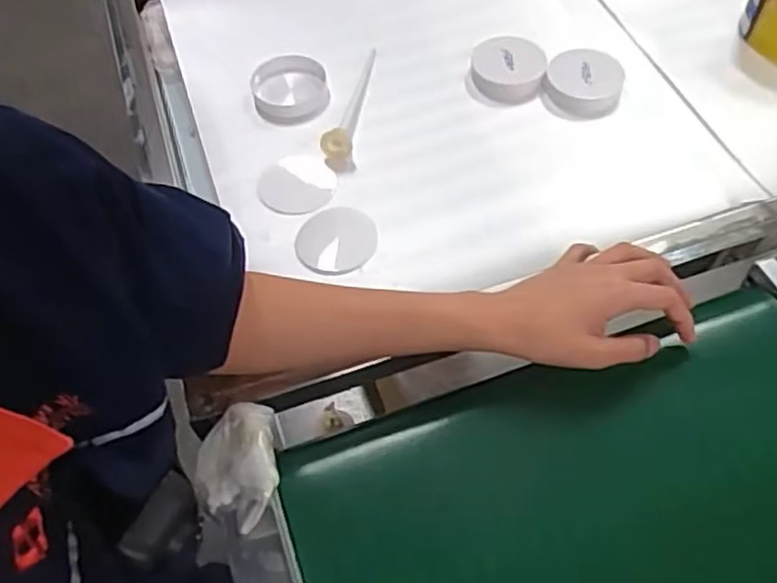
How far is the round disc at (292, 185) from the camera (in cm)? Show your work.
Opposite edges: (257, 185), (337, 185)
Actual span ≈ 7.5 cm
Span in the image = 337 - 257 = 80 px
Focal length ≈ 710 px
Depth = focal length · actual span / span in the image = 710 · 7.5 / 80 = 66.6 cm
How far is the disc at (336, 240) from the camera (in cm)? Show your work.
Opposite edges: (294, 241), (378, 240)
Actual span ≈ 7.3 cm
Span in the image = √((378 - 294)² + (241 - 240)²) = 84 px
Depth = focal length · actual span / span in the image = 710 · 7.3 / 84 = 61.7 cm
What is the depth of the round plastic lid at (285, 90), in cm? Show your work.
Opposite edges: (250, 90), (329, 90)
Actual span ≈ 8.1 cm
Span in the image = 329 - 250 = 79 px
Depth = focal length · actual span / span in the image = 710 · 8.1 / 79 = 72.8 cm
